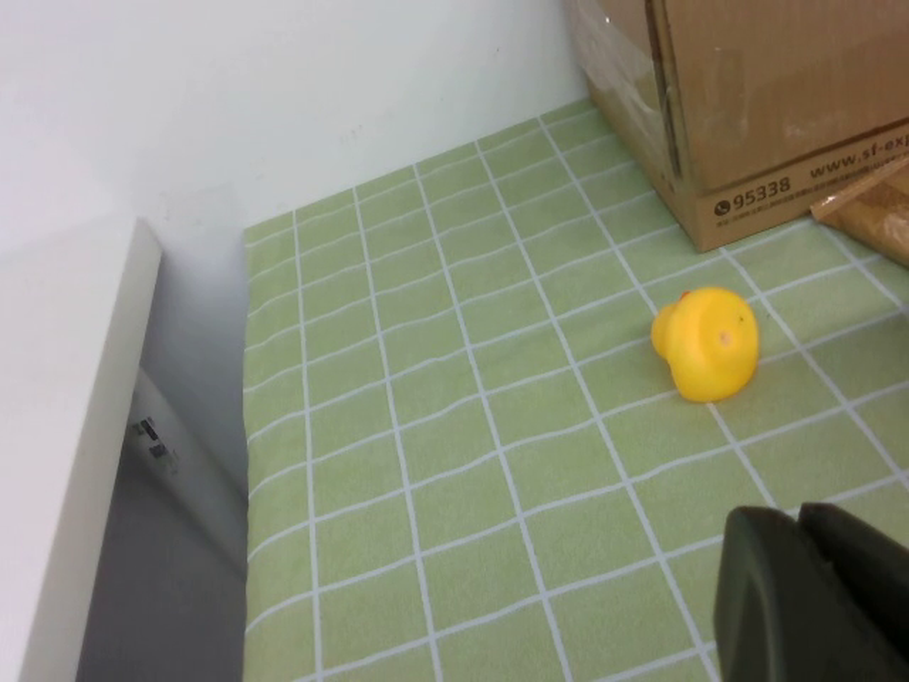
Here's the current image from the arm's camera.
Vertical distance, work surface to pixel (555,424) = 0.0cm
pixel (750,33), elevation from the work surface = 11.2cm
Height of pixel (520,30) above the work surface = 6.5cm
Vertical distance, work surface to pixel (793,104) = 6.9cm
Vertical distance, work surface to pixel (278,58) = 10.5cm
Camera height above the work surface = 28.7cm
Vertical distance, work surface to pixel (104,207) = 5.3cm
